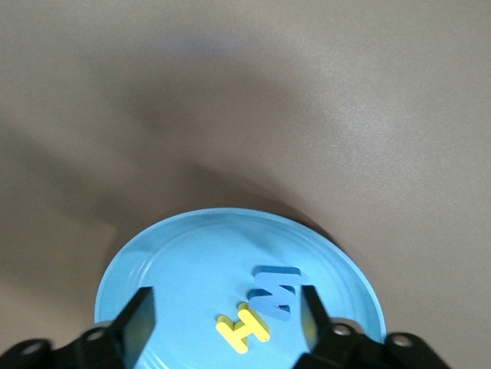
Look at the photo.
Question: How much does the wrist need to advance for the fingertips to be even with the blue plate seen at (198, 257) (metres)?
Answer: The blue plate seen at (198, 257) is 0.043 m ahead.

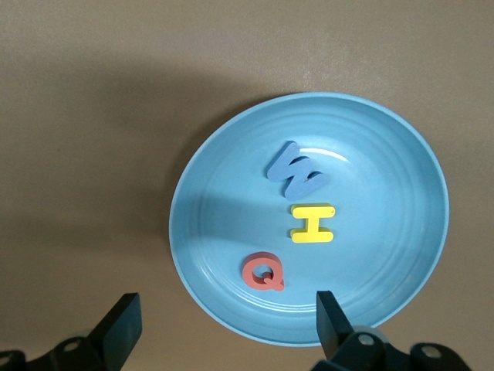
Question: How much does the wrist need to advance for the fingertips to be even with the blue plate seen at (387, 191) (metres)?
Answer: The blue plate seen at (387, 191) is 0.064 m ahead.

